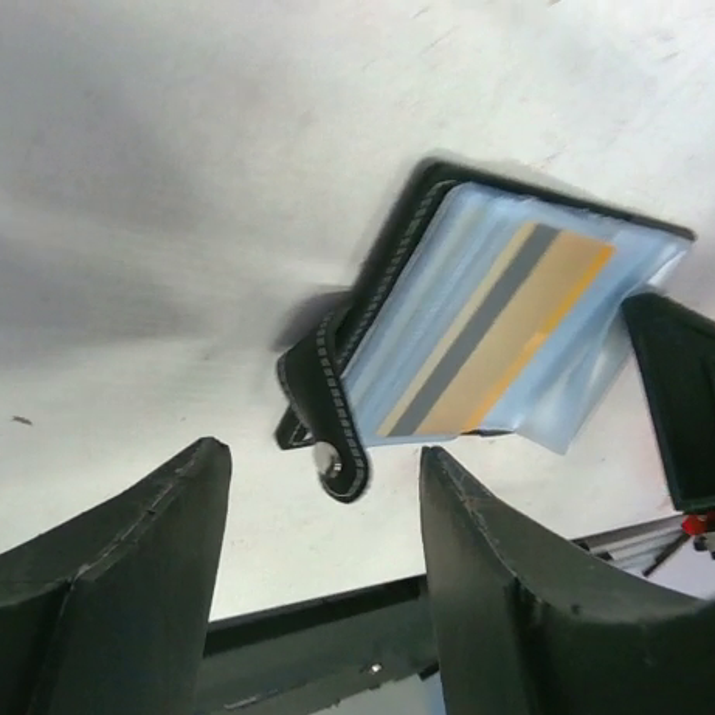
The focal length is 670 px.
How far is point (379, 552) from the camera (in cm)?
33.7
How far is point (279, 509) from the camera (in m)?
0.26
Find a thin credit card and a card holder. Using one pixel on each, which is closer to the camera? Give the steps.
Thin credit card: pixel (551, 262), depth ≈ 20.7 cm
Card holder: pixel (317, 422), depth ≈ 17.9 cm
Compare the depths: 17.9 < 20.7
Answer: card holder
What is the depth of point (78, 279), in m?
0.14
